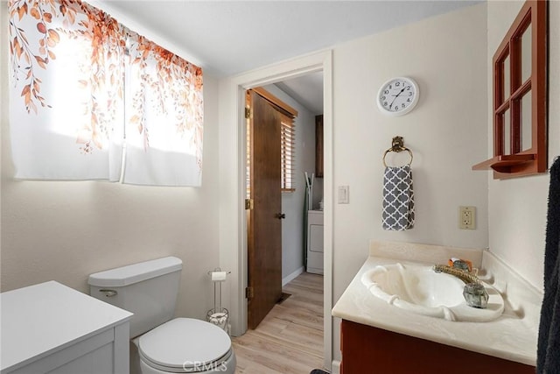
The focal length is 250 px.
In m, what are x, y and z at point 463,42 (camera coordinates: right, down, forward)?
(0.99, -0.78, 1.34)

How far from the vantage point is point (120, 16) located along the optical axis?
53.7 inches

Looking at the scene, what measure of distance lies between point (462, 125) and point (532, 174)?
68 cm

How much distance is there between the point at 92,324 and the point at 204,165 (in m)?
1.40

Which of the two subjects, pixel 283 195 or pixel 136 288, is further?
pixel 283 195

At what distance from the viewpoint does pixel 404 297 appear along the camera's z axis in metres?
1.23

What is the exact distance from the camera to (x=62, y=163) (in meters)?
1.12

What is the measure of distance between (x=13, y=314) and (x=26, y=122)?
0.73 m

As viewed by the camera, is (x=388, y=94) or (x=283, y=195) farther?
(x=283, y=195)

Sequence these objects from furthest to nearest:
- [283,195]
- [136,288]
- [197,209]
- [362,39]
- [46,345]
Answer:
[283,195] > [197,209] > [362,39] > [136,288] > [46,345]

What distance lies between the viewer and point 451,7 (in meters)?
1.33

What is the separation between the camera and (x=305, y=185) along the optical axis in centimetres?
378

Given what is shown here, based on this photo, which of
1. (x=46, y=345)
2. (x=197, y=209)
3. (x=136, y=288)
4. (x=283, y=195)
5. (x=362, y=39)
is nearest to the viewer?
(x=46, y=345)

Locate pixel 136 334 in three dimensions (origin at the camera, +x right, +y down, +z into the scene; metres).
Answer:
(-0.78, 0.80, 1.36)

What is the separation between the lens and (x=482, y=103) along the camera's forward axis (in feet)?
4.26

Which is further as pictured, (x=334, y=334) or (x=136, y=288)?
(x=334, y=334)

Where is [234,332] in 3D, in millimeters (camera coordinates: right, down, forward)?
(-383, 1210, 2074)

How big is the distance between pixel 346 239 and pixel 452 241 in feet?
1.88

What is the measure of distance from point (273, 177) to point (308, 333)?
1432 mm

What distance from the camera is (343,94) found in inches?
64.7

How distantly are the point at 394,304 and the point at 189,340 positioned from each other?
3.38ft

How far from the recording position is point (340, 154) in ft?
5.41

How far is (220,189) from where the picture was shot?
2.16 meters
